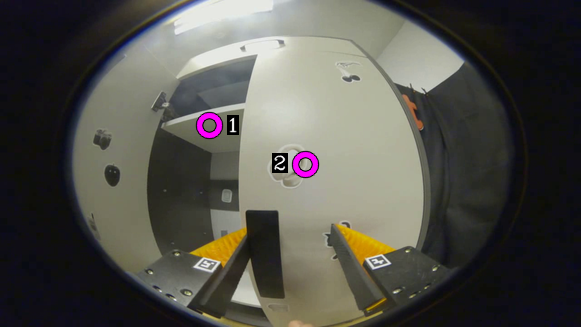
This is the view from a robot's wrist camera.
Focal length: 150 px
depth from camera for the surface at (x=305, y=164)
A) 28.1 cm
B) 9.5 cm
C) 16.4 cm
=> C
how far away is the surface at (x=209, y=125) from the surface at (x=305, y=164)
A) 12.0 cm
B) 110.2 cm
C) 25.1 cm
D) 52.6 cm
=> C
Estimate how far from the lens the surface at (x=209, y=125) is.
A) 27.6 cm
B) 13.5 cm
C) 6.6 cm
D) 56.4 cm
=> A
